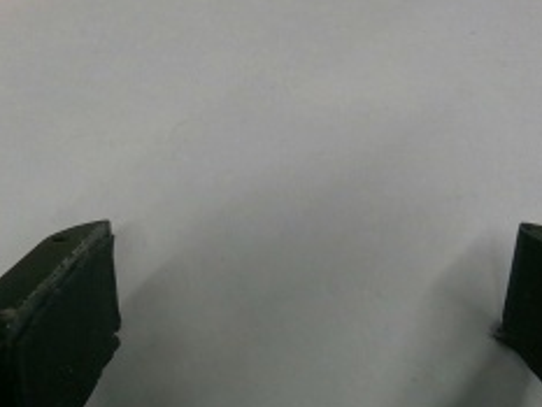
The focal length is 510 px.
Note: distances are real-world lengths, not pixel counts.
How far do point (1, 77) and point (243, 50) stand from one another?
0.223 ft

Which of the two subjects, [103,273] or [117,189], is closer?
[103,273]

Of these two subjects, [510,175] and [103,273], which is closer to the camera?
[103,273]

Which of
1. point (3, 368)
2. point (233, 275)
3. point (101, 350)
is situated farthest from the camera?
point (233, 275)

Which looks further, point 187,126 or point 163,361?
point 187,126

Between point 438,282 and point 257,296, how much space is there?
0.04 meters

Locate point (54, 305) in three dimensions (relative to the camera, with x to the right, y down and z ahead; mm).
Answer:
(-30, 14, 70)

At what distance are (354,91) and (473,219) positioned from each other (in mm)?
47

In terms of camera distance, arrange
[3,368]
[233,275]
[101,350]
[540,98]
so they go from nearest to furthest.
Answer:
[3,368] → [101,350] → [233,275] → [540,98]

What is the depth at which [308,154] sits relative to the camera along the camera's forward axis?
0.13 m

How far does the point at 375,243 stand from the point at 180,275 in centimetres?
4.6

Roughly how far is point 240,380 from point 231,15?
10.6 centimetres

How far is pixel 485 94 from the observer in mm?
139

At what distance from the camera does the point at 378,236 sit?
11.8 centimetres

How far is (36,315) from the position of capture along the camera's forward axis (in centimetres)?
6.6

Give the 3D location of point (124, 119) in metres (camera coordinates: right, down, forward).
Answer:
(-0.039, -0.022, 0.134)

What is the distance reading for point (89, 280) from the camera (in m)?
0.08

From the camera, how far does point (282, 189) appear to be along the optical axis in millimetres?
125

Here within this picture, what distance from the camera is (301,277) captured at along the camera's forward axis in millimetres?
113

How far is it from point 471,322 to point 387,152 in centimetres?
4.6

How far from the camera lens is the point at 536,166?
0.418 feet

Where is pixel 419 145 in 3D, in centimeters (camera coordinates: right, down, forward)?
(3.8, -1.5, 13.1)

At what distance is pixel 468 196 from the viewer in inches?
4.86
